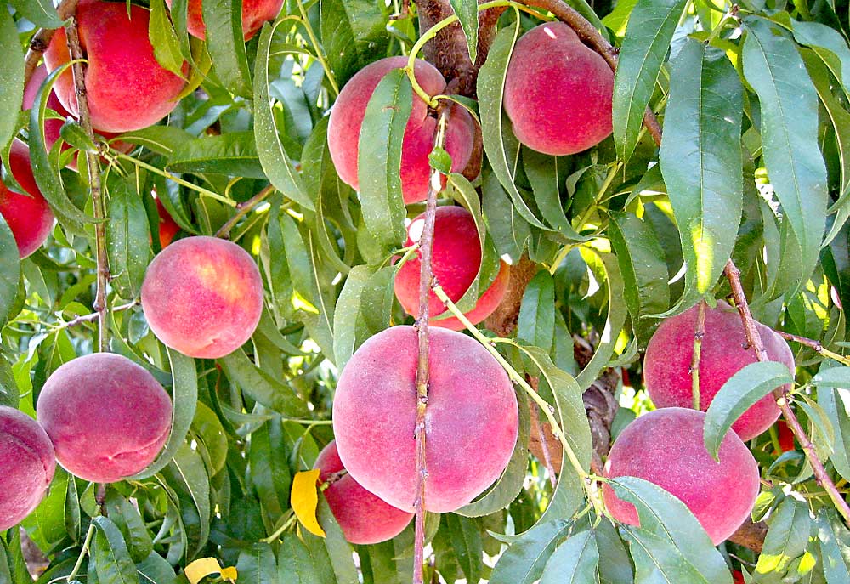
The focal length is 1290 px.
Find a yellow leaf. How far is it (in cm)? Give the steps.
Pixel: (307, 500)
Edge pixels: (303, 470), (313, 534)
Apparent size = sqrt((313 - 303)^2 + (534 - 470)^2) = 65 px
Actual size ≈ 3.6 cm
Depth = focal length * actual size / apparent size = 1290 * 3.6 / 65 = 71.4 cm
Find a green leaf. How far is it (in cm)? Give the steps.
Pixel: (789, 135)
Edge pixels: (763, 20), (814, 265)
Apparent size = sqrt((814 - 763)^2 + (265 - 20)^2) = 250 px
Actual size ≈ 10.6 cm
Depth = focal length * actual size / apparent size = 1290 * 10.6 / 250 = 54.7 cm
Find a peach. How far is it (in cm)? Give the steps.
Pixel: (449, 418)
Edge pixels: (337, 389), (512, 447)
Apparent size = sqrt((512 - 337)^2 + (447 - 389)^2) = 184 px
Actual size ≈ 7.9 cm
Depth = focal length * actual size / apparent size = 1290 * 7.9 / 184 = 55.4 cm
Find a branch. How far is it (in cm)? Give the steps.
Pixel: (95, 189)
Edge pixels: (75, 2), (108, 347)
Apparent size = sqrt((108 - 75)^2 + (347 - 2)^2) = 347 px
Actual size ≈ 18.8 cm
Depth = focal length * actual size / apparent size = 1290 * 18.8 / 347 = 69.9 cm
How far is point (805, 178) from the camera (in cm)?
53.6
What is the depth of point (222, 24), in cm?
64.9
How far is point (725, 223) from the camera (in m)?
0.540
